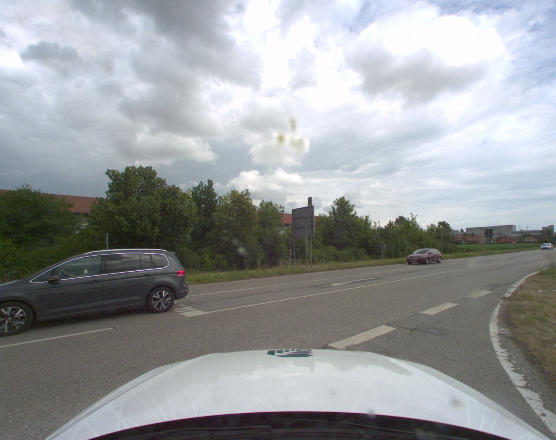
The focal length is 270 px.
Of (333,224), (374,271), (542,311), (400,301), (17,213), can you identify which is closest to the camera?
(542,311)

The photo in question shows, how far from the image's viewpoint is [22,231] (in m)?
23.2

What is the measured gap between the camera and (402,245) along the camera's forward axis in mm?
41534

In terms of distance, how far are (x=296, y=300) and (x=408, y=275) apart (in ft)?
31.2

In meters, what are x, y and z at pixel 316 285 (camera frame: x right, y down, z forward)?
(1.66, 2.81, 11.67)

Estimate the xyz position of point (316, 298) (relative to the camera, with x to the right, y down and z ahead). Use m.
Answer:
(1.20, 2.43, 8.38)

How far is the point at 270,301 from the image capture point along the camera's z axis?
319 inches

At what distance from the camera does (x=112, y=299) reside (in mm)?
6354

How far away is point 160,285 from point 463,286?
1016cm

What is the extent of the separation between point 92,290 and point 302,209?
55.7ft

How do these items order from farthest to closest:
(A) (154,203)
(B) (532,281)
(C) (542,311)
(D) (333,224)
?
(D) (333,224) > (A) (154,203) > (B) (532,281) > (C) (542,311)

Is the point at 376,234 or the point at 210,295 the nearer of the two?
the point at 210,295

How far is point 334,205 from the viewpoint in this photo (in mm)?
36779

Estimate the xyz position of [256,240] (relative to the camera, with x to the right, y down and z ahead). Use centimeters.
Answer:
(-195, 192, 2533)

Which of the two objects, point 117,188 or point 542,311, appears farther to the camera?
point 117,188

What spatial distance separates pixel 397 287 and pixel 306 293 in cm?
374

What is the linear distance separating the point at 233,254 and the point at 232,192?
6.41m

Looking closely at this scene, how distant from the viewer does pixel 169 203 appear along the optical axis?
20768 millimetres

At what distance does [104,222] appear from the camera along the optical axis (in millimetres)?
18764

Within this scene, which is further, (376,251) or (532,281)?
(376,251)

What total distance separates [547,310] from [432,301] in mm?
2249

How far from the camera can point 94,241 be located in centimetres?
2134

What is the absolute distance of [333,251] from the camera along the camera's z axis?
31.6 m
